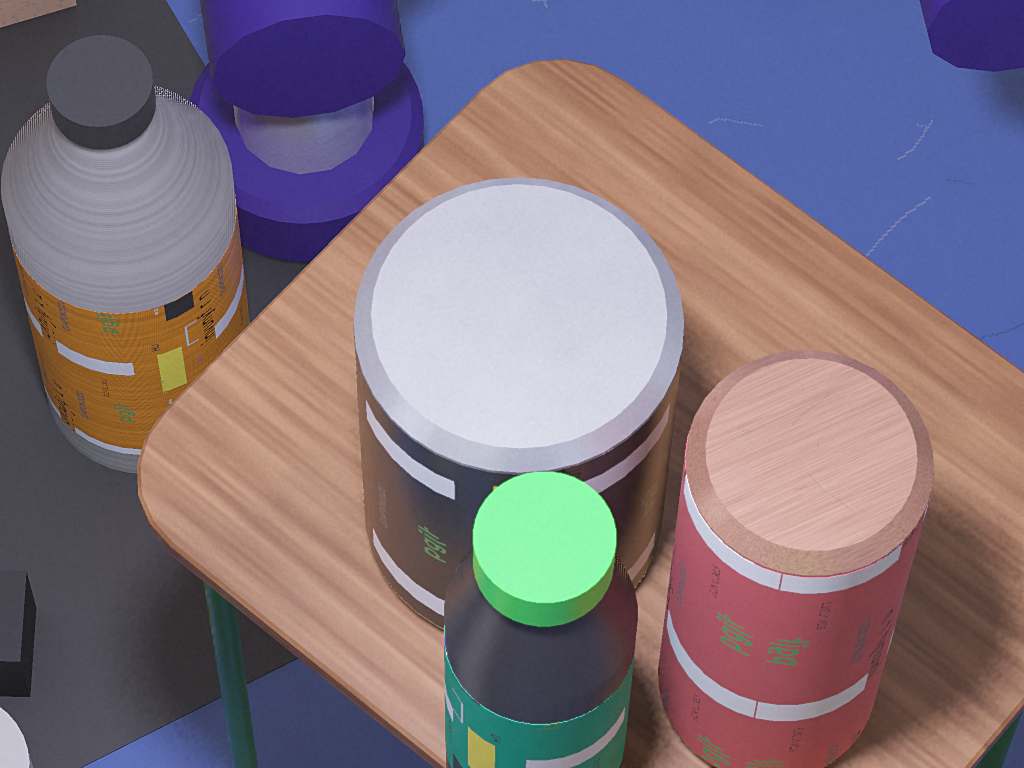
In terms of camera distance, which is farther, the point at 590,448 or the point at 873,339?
the point at 873,339

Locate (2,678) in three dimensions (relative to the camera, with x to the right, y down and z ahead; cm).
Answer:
(-15.9, 9.2, 117.4)

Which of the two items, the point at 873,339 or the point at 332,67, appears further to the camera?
the point at 332,67

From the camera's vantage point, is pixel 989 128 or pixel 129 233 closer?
pixel 129 233

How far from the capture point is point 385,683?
919 millimetres

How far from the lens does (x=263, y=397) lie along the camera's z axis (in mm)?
953

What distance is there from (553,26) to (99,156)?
26.5 centimetres

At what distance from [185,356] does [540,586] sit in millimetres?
389

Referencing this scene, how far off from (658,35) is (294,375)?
37.7 cm

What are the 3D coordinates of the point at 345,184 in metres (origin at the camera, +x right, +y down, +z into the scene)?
(-0.054, -0.065, 1.230)

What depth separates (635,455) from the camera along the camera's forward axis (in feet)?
2.776

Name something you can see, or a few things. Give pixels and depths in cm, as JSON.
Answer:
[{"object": "can", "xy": [790, 558], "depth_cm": 79.1}]

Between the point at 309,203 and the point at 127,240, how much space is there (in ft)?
0.465

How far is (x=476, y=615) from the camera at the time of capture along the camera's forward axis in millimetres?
809

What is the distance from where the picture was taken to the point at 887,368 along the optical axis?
0.958m

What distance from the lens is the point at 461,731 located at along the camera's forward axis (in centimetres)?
85.9

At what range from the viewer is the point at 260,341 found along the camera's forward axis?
3.148 ft

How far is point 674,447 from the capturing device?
0.948 meters
